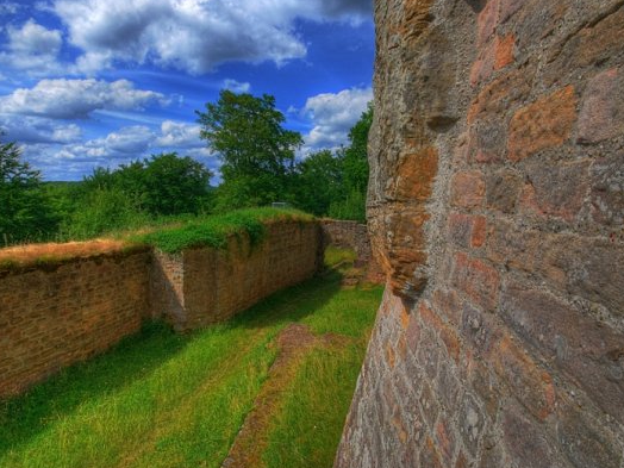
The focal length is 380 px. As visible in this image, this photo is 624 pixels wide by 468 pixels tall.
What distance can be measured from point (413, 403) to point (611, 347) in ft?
4.67

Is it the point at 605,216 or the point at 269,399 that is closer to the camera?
the point at 605,216

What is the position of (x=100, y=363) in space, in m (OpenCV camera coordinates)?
(-4.52, 2.78, 8.04)

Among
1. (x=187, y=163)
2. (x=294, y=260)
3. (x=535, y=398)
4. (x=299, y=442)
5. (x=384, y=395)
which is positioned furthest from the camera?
(x=187, y=163)

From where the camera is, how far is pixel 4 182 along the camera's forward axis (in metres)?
16.5

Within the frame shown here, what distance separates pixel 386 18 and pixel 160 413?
6587 mm

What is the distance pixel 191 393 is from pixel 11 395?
9.95ft

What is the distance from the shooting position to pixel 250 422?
19.4 ft

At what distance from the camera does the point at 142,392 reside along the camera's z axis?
6867mm

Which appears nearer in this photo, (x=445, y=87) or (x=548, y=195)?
(x=548, y=195)

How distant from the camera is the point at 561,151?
1.13 metres

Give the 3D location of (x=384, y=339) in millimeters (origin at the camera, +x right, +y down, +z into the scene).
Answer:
(590, 870, 3067)

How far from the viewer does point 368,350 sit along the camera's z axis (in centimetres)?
376

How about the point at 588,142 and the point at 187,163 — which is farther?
the point at 187,163

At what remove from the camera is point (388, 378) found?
268cm

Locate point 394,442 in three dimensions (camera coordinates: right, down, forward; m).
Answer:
(0.52, 1.32, 2.35)

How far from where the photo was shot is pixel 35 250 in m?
7.34

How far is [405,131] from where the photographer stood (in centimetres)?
220

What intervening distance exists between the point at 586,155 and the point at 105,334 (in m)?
9.66

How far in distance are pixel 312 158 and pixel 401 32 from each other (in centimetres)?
4812

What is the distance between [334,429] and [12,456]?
459cm

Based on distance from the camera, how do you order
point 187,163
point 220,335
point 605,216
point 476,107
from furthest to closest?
point 187,163, point 220,335, point 476,107, point 605,216

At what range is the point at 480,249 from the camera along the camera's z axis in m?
1.62
